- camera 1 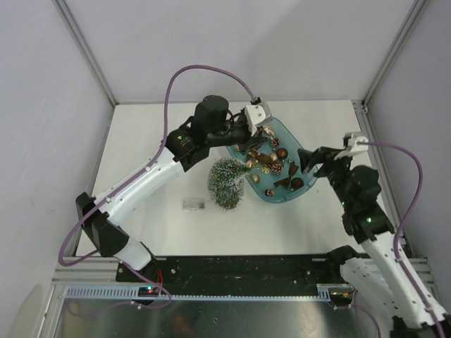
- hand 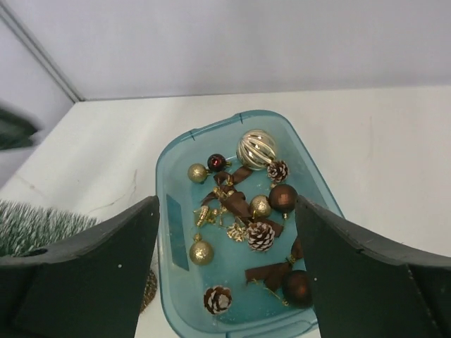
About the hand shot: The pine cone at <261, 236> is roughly four centimetres across.
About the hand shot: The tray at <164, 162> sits fifty centimetres from the camera.
